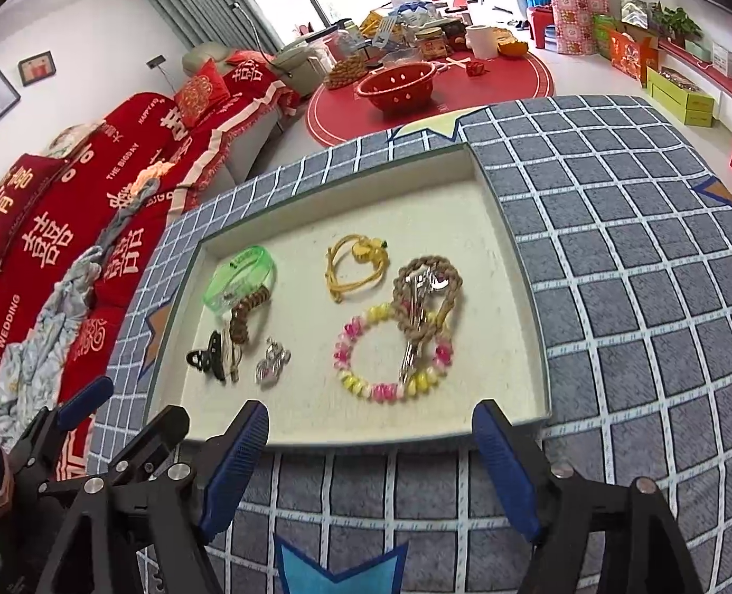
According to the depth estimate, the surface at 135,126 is 140.8 centimeters from the camera.
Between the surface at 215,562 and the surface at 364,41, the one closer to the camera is the surface at 215,562.
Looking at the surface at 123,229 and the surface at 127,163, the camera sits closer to the surface at 123,229.
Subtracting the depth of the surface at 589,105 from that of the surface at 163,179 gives 85.0 centimeters.
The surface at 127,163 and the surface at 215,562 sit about 192.1 centimeters from each other.
